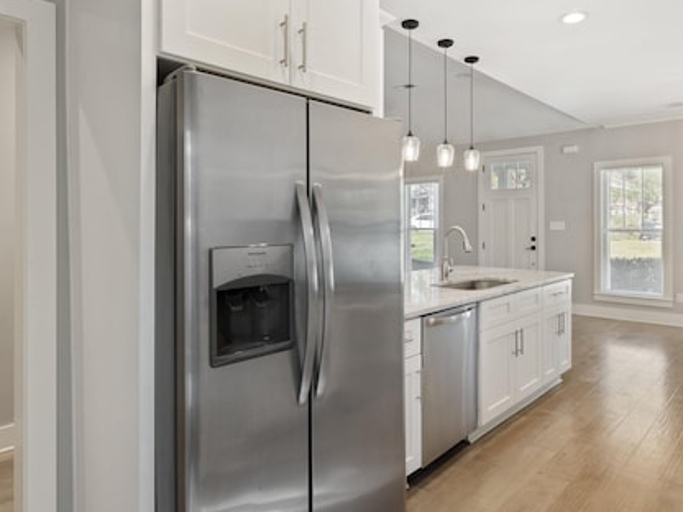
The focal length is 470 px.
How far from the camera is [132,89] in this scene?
1352mm

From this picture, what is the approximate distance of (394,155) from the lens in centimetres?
180

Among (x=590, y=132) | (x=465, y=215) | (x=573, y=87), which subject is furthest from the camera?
(x=465, y=215)

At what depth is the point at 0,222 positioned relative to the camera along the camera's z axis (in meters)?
2.95

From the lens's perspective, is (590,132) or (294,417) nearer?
(294,417)

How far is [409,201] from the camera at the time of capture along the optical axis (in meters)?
9.03

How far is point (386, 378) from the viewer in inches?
72.4

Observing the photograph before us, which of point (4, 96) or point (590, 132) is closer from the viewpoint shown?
point (4, 96)

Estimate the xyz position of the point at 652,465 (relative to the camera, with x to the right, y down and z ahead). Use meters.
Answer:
(1.73, 1.15, 2.63)

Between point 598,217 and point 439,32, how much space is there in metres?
4.56

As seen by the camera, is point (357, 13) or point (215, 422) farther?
point (357, 13)

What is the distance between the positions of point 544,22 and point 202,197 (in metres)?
2.70

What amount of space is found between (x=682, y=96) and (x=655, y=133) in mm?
1250

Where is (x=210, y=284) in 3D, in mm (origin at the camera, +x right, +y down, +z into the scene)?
(-347, 73, 1305)

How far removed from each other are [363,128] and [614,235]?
19.6 feet

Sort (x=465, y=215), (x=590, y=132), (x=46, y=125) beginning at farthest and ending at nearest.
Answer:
(x=465, y=215) → (x=590, y=132) → (x=46, y=125)

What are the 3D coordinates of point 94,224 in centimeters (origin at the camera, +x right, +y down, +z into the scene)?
(-82, -11, 163)

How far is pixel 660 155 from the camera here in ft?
19.3

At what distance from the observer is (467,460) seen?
9.07 feet

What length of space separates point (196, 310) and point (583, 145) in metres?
6.76

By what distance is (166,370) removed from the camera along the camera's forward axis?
135 centimetres

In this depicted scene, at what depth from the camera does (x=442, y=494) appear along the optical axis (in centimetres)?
243

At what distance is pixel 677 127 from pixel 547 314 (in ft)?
13.3
